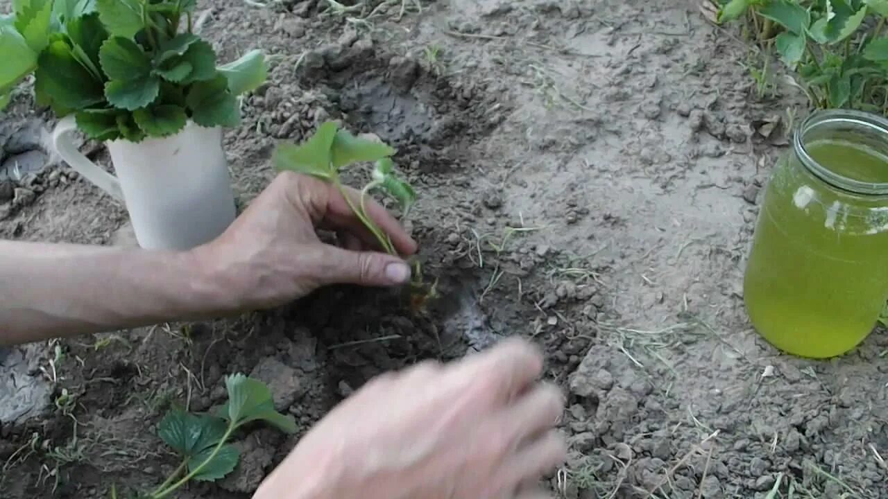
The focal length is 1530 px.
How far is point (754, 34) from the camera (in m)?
1.373
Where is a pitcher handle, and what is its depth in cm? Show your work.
Position in the image: (82, 160)
Edge pixels: (55, 127), (122, 202)
Apparent size = sqrt((122 - 55)^2 + (202 - 127)^2) = 101 px
Real size: about 7.5 cm
Distance from the camera = focal length * real size / apparent size = 1530 * 7.5 / 101 = 113.6 cm
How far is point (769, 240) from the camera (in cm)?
111.4
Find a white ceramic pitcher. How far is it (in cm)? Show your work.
Position in the image: (162, 183)
Edge pixels: (53, 138), (234, 211)
Apparent size = sqrt((234 - 53)^2 + (211 - 138)^2) = 195 px
Real size: about 14.5 cm
Distance from the camera = focal length * real size / apparent size = 1530 * 14.5 / 195 = 113.8 cm
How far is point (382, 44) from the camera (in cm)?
137.6
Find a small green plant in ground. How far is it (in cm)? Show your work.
Position in the image: (383, 179)
Edge pixels: (314, 134), (433, 294)
Apparent size = sqrt((433 - 314)^2 + (294 - 134)^2) = 199 px
Real size: about 14.3 cm
Distance from the camera = focal length * real size / apparent size = 1530 * 14.3 / 199 = 109.9 cm
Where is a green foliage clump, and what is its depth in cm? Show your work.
Position in the image: (214, 436)
Edge pixels: (113, 498), (269, 391)
Apparent size = sqrt((269 - 113)^2 + (498 - 391)^2) = 189 px
Real size: about 13.5 cm
Distance from the camera = focal length * real size / apparent size = 1530 * 13.5 / 189 = 109.3 cm
